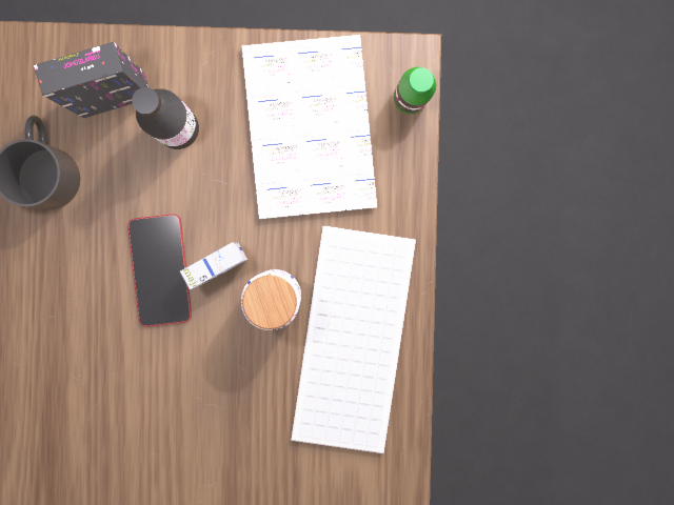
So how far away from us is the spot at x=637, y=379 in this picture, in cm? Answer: 217
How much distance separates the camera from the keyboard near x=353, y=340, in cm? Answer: 122
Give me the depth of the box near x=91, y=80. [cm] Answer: 104
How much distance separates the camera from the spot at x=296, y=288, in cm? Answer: 110
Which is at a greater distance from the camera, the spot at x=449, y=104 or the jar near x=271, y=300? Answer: spot at x=449, y=104
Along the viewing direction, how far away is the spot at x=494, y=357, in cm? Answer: 216
